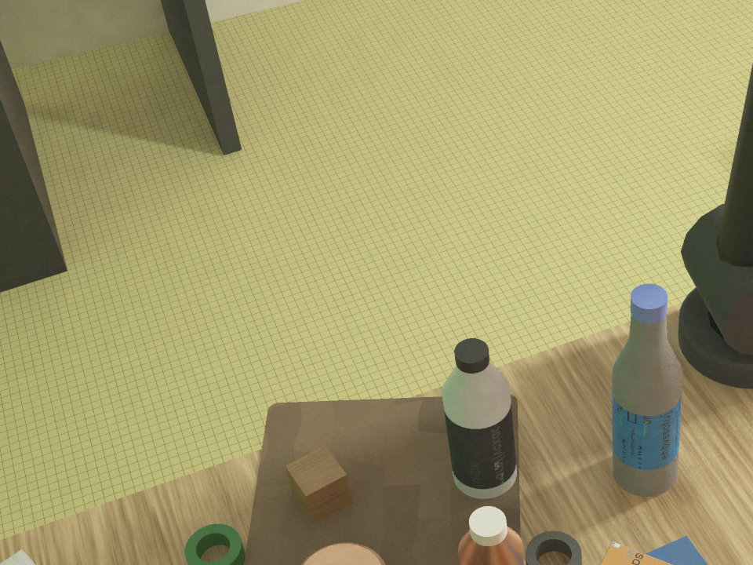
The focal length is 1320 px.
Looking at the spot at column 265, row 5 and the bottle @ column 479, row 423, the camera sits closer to the bottle @ column 479, row 423.
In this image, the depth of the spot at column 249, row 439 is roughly 2.32 meters.
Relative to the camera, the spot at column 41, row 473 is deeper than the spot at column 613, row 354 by 0.97 meters.
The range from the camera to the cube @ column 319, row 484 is 1.22 meters.
